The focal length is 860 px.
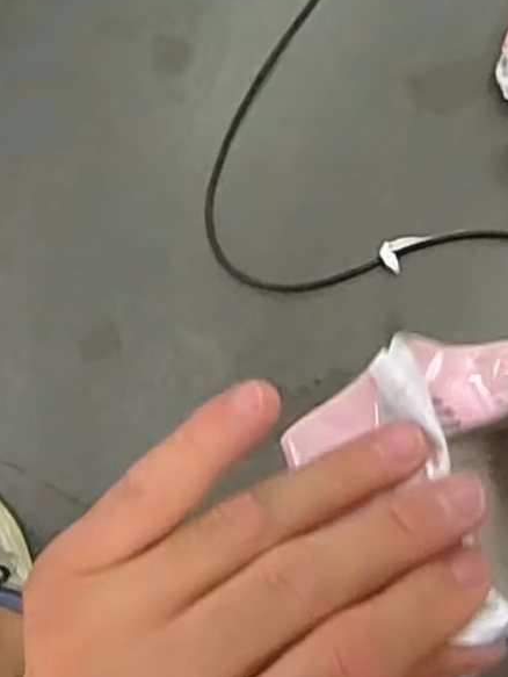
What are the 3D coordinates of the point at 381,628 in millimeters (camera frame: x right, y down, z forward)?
(27, 62, 179)

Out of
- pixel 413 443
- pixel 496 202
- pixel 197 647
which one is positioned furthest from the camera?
pixel 496 202

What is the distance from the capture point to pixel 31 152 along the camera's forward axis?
0.942 meters

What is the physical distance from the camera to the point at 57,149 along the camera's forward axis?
0.942m

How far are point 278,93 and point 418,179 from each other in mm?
176

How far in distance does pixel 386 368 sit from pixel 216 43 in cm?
81.2

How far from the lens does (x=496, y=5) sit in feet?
2.965

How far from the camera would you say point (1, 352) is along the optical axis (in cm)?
89.4

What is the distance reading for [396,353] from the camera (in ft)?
0.715

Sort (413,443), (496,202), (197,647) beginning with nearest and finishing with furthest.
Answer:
1. (197,647)
2. (413,443)
3. (496,202)

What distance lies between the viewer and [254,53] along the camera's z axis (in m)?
0.946

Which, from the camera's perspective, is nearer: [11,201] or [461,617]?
[461,617]

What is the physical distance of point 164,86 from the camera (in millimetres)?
950

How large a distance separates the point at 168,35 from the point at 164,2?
0.042m

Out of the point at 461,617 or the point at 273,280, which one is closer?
the point at 461,617

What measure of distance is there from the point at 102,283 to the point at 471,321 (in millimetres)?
375

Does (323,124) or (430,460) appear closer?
(430,460)

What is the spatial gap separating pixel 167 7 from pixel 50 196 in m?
0.251

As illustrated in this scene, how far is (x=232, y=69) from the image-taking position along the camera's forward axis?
945 millimetres

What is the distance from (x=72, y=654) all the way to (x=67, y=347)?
0.719 metres

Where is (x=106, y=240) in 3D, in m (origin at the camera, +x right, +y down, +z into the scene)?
(-0.149, -0.099, 0.910)

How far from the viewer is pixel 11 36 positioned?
971 millimetres

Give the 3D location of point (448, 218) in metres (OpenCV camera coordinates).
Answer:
(0.200, -0.122, 0.867)
